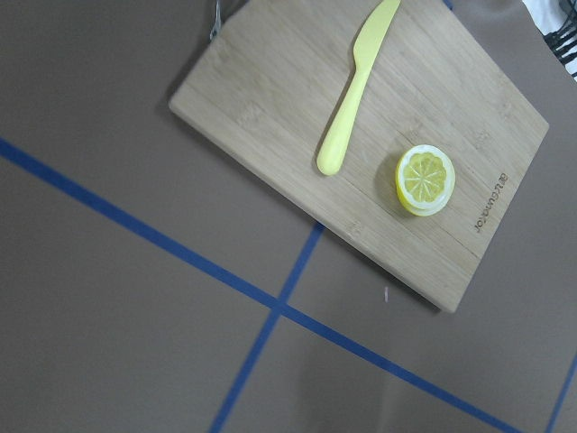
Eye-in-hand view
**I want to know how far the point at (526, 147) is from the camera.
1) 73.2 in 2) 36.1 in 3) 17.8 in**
3

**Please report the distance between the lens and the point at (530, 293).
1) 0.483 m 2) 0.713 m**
1

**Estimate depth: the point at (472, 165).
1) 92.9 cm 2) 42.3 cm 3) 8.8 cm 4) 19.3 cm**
2

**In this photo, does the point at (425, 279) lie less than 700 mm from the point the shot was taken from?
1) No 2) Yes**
2

